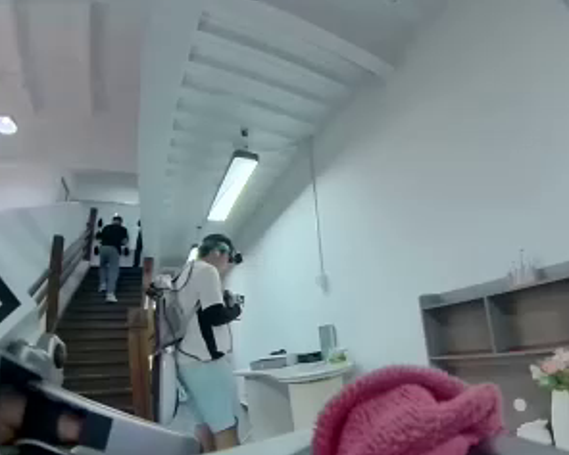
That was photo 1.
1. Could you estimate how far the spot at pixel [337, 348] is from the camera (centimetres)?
180 centimetres
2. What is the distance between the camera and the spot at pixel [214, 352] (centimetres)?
151 centimetres
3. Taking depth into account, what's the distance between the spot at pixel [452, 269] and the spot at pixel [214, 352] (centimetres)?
127 centimetres
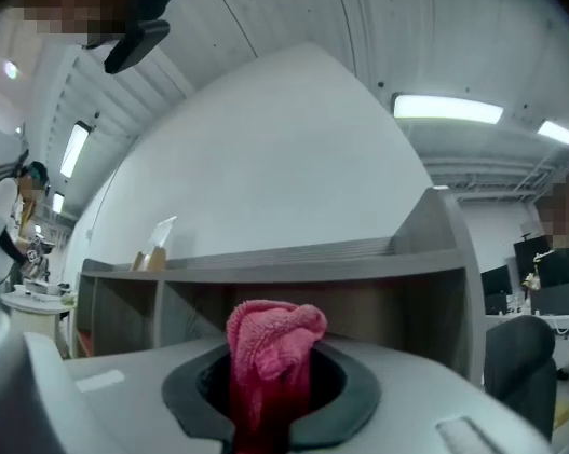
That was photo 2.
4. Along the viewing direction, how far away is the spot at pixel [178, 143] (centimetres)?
61 centimetres
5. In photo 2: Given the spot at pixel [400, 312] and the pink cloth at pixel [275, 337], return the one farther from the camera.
The spot at pixel [400, 312]
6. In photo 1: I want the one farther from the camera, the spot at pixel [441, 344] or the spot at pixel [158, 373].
The spot at pixel [158, 373]
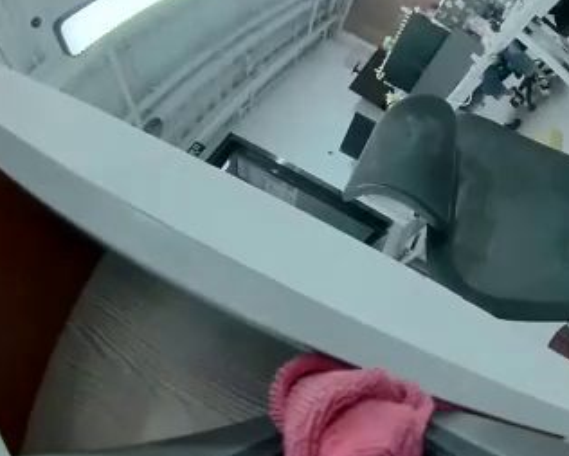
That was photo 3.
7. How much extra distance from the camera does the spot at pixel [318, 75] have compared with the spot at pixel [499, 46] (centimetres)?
298 centimetres
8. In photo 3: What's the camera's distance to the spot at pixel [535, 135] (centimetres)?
162 centimetres
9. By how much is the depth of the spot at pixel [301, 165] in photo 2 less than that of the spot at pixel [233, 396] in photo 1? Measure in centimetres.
121 centimetres
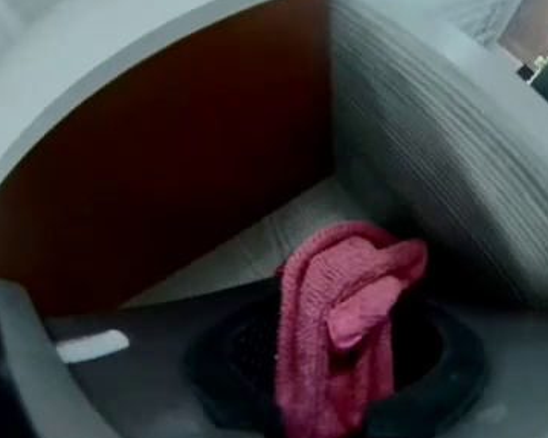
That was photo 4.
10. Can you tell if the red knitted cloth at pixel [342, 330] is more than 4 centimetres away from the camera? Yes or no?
Yes
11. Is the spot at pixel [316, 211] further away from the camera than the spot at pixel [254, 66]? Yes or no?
Yes
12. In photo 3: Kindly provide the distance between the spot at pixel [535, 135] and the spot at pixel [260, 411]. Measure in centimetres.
267 centimetres
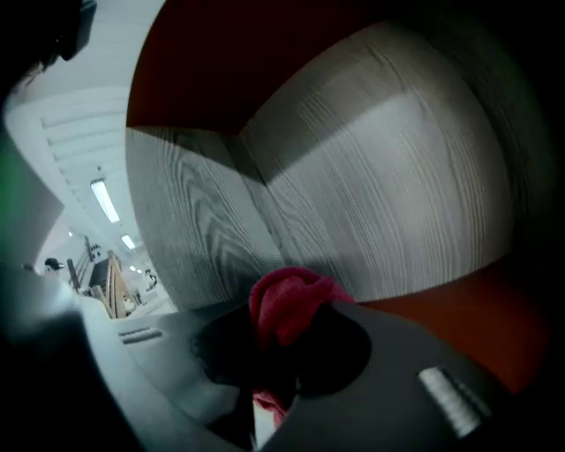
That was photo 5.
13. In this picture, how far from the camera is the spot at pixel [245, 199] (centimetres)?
13 centimetres
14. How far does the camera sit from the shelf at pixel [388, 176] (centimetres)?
9 centimetres
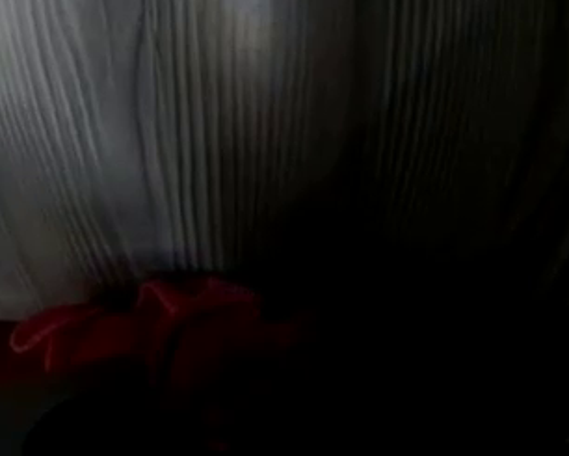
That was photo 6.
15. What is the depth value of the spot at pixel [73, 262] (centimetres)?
10 centimetres
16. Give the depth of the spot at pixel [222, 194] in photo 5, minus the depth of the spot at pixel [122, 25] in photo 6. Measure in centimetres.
5 centimetres
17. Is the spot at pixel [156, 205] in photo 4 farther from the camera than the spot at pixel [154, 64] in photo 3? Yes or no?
No
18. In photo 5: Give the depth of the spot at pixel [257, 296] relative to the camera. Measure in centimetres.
8 centimetres
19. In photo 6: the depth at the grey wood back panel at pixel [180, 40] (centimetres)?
7 centimetres
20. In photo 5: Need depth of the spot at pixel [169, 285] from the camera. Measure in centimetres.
6 centimetres
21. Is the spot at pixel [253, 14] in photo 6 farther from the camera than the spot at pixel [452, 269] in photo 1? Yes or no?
No
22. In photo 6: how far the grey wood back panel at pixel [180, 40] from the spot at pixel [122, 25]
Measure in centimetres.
2 centimetres
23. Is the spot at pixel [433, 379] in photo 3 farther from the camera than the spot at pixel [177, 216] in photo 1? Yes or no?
No
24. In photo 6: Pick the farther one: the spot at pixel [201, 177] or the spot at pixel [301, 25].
The spot at pixel [201, 177]
